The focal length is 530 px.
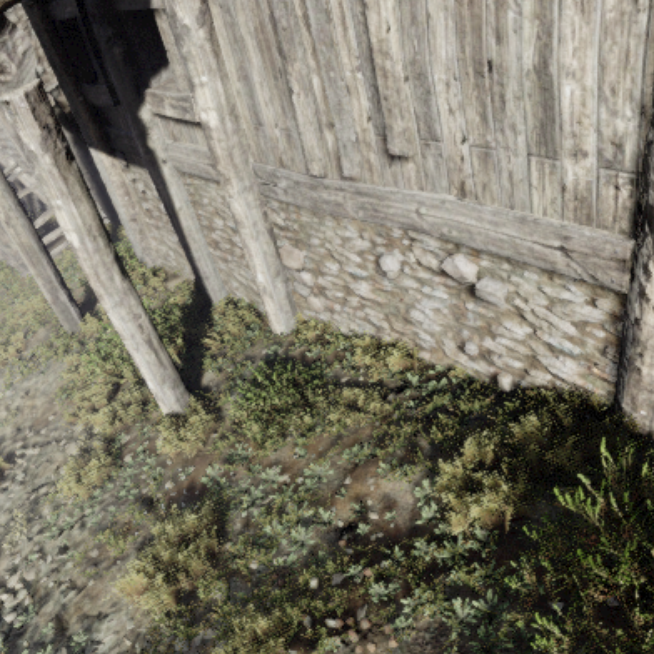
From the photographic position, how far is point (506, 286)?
15.1 ft

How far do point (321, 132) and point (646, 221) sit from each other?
306 cm

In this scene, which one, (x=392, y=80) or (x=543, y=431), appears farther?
(x=543, y=431)

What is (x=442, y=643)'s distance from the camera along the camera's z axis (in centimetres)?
356

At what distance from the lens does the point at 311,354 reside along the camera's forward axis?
718cm

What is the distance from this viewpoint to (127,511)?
20.6 ft

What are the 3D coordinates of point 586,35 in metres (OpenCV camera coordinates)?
(1.46, -1.63, 3.11)

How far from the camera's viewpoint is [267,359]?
751 centimetres

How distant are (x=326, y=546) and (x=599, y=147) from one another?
374cm

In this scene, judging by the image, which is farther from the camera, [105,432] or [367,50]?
[105,432]

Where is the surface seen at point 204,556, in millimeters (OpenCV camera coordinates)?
(-1179, 2212, 5023)

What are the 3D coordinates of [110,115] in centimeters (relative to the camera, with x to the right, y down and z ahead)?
(-363, -352, 899)

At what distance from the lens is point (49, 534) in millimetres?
6506

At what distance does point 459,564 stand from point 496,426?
5.13 feet

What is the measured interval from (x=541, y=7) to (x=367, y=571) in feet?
13.2

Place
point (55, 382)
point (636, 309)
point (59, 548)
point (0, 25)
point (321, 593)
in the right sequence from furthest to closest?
1. point (55, 382)
2. point (59, 548)
3. point (0, 25)
4. point (321, 593)
5. point (636, 309)

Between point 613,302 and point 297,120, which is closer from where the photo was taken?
point 613,302

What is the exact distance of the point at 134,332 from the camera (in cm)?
639

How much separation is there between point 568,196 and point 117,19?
609 cm

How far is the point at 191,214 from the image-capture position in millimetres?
8478

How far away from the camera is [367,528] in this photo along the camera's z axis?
178 inches

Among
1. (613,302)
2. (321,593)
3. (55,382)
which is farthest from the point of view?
(55,382)

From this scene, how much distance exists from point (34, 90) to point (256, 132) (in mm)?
2245
